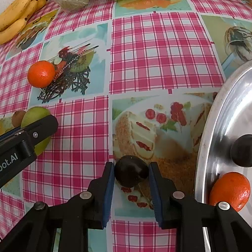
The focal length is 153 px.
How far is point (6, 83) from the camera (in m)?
0.204
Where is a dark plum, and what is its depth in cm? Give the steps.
Location: (130, 172)
Endpoints: (121, 157), (139, 182)
Apparent size = √((139 − 121)² + (182 − 157)²) = 31 px
Physical size ≈ 2.5 cm
Distance = focal length × physical size ÷ apparent size = 153 × 2.5 ÷ 31 = 12.3 cm
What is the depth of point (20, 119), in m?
0.150
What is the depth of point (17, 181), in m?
0.155
